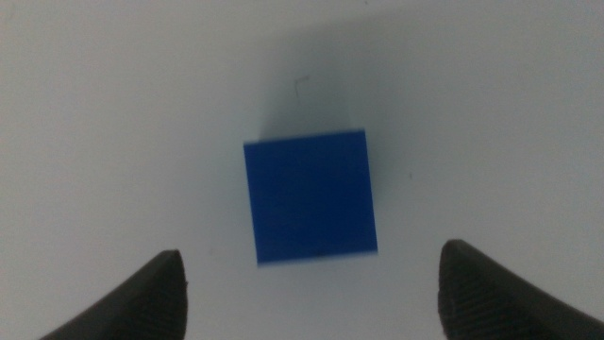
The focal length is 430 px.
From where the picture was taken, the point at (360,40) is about 22 cm away.
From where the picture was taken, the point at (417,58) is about 22 cm away.
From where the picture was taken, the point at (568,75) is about 22 cm away.
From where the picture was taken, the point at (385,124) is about 23 cm away.
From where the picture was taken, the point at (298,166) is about 18 cm away.
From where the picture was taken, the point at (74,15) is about 23 cm away.
